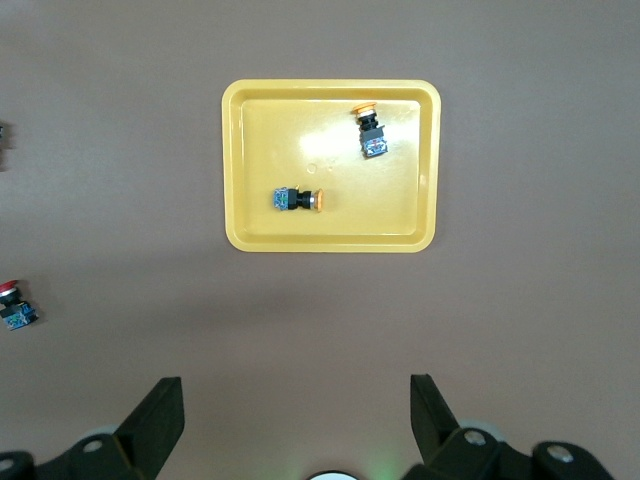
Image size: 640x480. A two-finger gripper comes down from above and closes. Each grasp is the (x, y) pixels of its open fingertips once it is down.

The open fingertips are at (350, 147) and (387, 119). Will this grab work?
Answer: Yes

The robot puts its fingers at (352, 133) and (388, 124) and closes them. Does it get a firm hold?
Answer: Yes

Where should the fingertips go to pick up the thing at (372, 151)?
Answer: [[353, 135], [387, 126]]

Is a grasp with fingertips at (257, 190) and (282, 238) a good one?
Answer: No

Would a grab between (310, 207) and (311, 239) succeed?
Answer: No

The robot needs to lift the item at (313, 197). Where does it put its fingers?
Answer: [[298, 182], [298, 214]]

